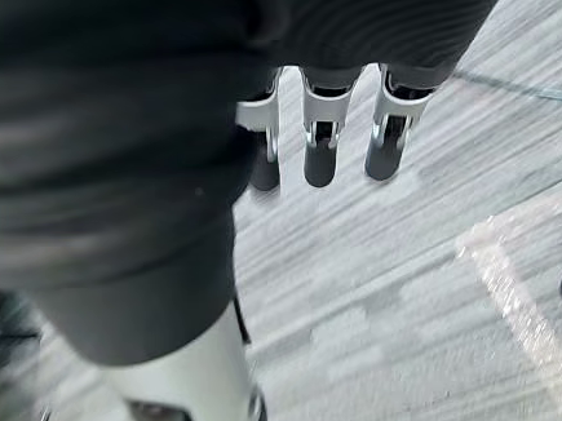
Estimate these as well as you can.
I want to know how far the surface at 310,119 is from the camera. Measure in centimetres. 15.3 cm
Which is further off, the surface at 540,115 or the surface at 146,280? the surface at 540,115
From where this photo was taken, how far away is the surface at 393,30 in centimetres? 6.9 cm
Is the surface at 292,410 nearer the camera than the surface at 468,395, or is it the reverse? the surface at 468,395
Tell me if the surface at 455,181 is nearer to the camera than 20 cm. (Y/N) N
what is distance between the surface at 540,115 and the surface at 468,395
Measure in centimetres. 39.4 cm
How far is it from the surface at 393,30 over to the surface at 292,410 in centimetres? 73.3 cm
